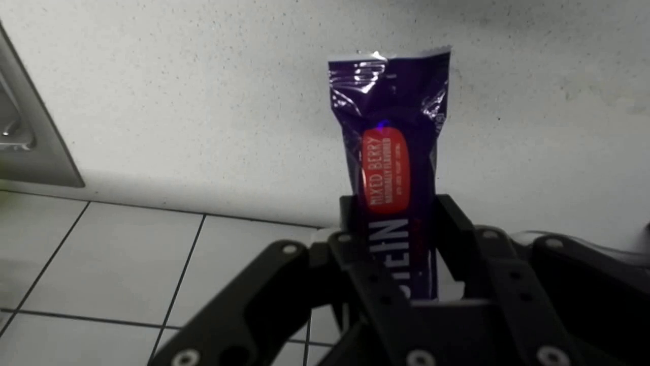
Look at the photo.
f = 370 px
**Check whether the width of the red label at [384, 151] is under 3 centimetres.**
Yes.

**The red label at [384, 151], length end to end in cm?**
3.5 centimetres.

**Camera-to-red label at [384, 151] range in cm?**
14.7 centimetres.

